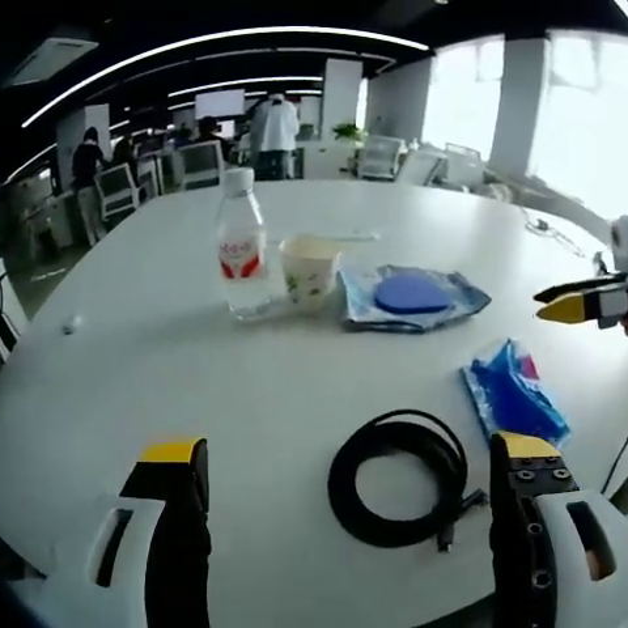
Determine whether the white paper cup at 309,278 is narrower than 0.03m. -> nope
Along whichever side is longest, how long is the white paper cup at 309,278? Round it. -> 0.09m
Can you tell how far the white paper cup at 309,278 is from the camera? Round it. -> 0.31m
Work out how far the blue tissue pack at 510,399 is from the camera's viewpoint. Round it. -> 0.24m
